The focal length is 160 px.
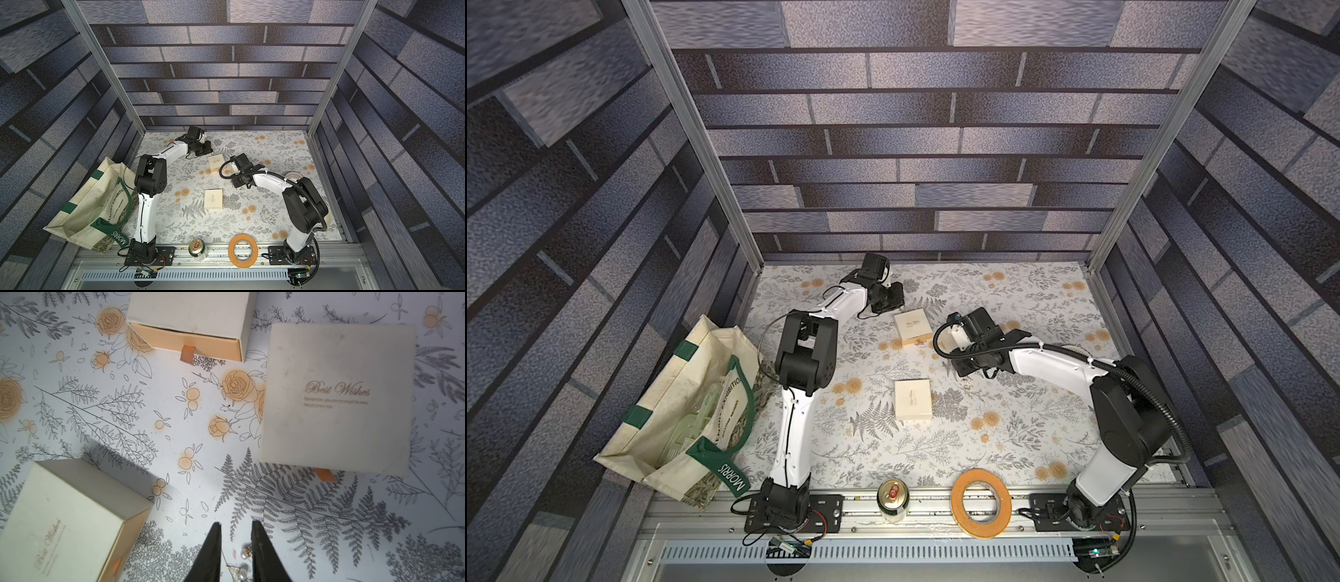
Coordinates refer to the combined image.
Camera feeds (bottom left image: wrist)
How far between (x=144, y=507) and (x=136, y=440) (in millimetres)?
59

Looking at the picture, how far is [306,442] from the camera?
0.107 metres

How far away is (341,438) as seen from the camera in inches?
4.14

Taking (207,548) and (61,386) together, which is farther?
(61,386)

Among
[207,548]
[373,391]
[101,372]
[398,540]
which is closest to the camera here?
[207,548]

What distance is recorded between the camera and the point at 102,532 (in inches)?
4.74

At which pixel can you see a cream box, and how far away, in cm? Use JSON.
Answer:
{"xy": [62, 518], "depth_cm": 12.5}

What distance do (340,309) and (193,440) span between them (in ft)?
0.553

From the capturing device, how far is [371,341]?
10.4 centimetres

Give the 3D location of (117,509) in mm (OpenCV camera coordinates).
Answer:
(-92, 52, 127)

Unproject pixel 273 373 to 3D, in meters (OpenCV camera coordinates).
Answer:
(0.027, -0.041, 0.111)

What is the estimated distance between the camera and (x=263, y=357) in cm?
14.7

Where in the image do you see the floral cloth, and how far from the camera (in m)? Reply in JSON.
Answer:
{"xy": [176, 412], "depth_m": 0.155}

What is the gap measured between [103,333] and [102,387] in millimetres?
53

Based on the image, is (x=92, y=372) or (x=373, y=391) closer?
(x=373, y=391)

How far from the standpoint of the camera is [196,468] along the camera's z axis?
0.493 ft

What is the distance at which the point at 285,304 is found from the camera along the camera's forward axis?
147 mm

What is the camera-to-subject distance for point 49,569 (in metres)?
0.124

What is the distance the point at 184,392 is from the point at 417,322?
0.676 ft
